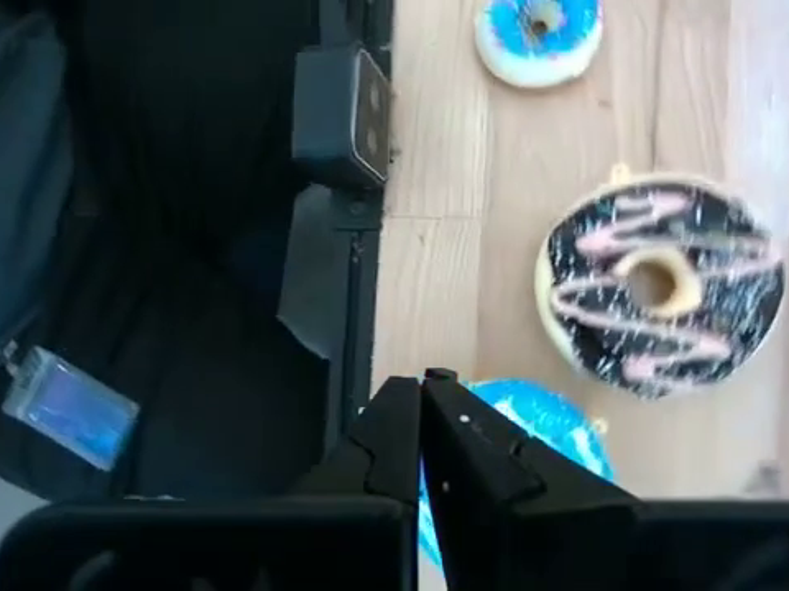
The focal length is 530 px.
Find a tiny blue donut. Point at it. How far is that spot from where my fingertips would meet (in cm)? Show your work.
Where the fingertips would meet: pixel (417, 388), depth ~ 10.9 cm
Tiny blue donut: pixel (536, 33), depth ~ 21.0 cm
Forward = object depth - fingertip depth = 21.0 - 10.9 = 10.1 cm
Right of the fingertips ~ 5.7 cm
Down from the fingertips ~ -12.4 cm
Straight-line distance = sqrt(forward**2 + right**2 + down**2) = sqrt(10.1**2 + 5.7**2 + (-12.4)**2) = 17.0 cm
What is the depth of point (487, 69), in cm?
22.3
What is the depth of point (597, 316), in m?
0.185
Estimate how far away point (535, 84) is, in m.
0.214
